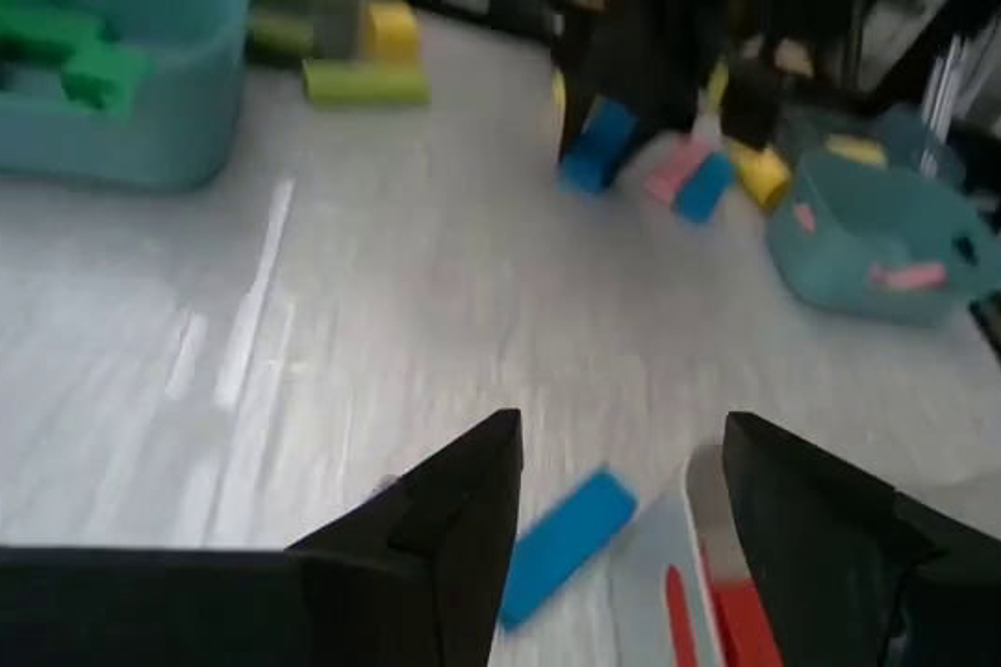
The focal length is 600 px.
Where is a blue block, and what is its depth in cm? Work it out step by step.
Pixel: (570, 536)
Edge pixels: (533, 525), (576, 569)
Size in pixels = √((576 − 533)² + (569 − 525)²) = 62 px
Actual size ≈ 2.4 cm
Distance = focal length × actual size / size in pixels = 600 × 2.4 / 62 = 23.2 cm
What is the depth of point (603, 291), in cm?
35.8
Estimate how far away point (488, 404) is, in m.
0.29
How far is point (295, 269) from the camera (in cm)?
29.9
